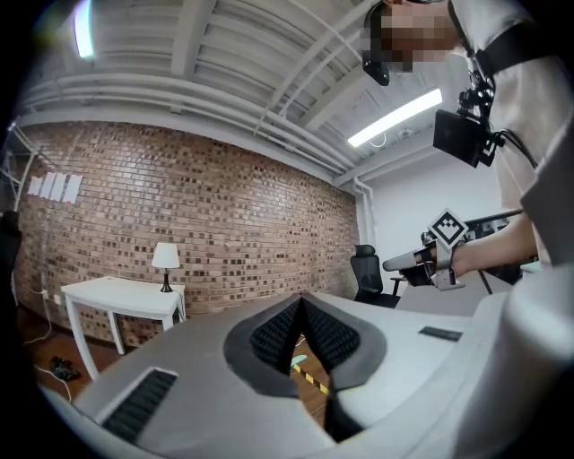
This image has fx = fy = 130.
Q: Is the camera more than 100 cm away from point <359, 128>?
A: Yes
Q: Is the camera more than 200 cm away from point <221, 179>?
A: No
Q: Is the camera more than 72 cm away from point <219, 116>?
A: Yes
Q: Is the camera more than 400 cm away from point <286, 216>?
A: No
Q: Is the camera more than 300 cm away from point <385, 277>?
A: No
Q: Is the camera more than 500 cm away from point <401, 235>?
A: No
